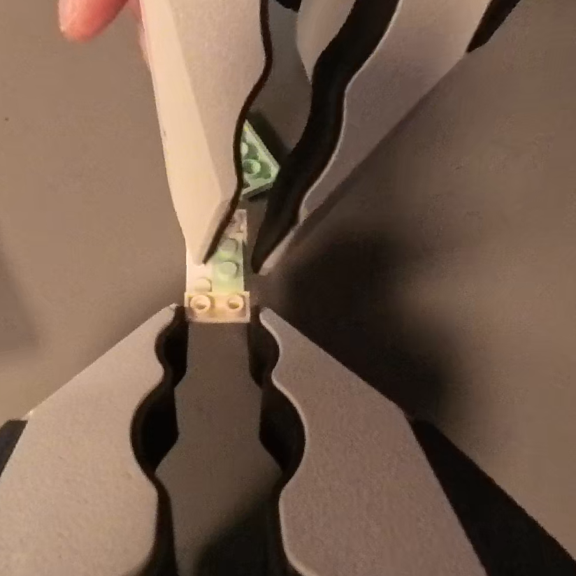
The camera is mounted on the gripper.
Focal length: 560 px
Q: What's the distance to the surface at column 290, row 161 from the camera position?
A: The surface at column 290, row 161 sits about 5.4 inches away.
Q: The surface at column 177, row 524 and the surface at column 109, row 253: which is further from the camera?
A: The surface at column 109, row 253 is farther.
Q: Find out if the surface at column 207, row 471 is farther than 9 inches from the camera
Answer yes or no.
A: no
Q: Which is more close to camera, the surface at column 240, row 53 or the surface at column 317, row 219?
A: The surface at column 240, row 53 is closest.
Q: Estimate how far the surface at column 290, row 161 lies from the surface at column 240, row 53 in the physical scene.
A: Just about 1.3 inches.
